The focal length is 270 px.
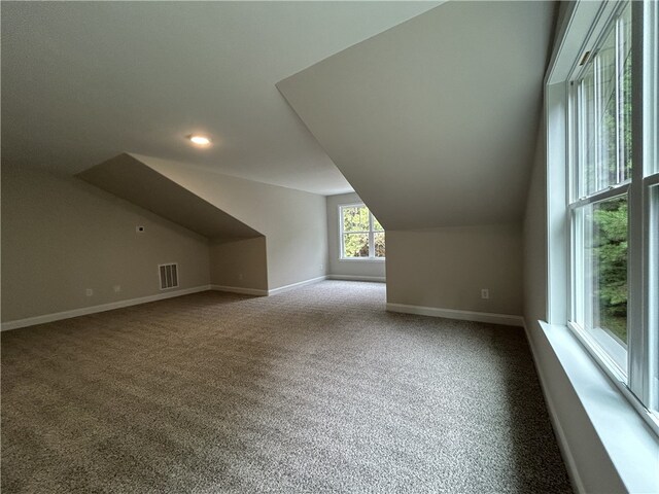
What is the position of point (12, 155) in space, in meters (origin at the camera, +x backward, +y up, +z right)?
(-3.47, 1.16, -4.03)

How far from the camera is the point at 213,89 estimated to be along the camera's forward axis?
2109 millimetres

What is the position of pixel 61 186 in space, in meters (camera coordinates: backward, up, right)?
(-4.34, 0.96, -4.27)

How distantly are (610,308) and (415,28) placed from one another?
1.80 metres

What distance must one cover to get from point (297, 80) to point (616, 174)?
76.6 inches

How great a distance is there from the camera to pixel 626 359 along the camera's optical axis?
42.8 inches

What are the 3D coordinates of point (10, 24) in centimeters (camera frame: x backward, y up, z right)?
(-144, 118, -168)

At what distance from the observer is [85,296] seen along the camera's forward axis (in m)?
4.59

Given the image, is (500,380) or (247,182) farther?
(247,182)

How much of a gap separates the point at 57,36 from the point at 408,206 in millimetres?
3227

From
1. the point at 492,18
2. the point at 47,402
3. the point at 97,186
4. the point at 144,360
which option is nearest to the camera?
the point at 492,18

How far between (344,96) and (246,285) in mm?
4661

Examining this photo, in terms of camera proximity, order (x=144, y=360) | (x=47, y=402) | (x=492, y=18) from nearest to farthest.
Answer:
(x=492, y=18) < (x=47, y=402) < (x=144, y=360)

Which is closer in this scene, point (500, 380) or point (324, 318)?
point (500, 380)

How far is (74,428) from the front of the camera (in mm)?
1761

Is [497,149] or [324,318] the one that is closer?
[497,149]

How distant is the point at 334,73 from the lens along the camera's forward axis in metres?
1.95

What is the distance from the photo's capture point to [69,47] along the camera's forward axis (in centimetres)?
163

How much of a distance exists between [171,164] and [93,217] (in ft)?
6.65

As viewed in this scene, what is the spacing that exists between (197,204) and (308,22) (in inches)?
149

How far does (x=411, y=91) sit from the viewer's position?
201 cm

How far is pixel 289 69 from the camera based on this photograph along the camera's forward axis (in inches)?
75.7

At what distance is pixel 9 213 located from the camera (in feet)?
12.6
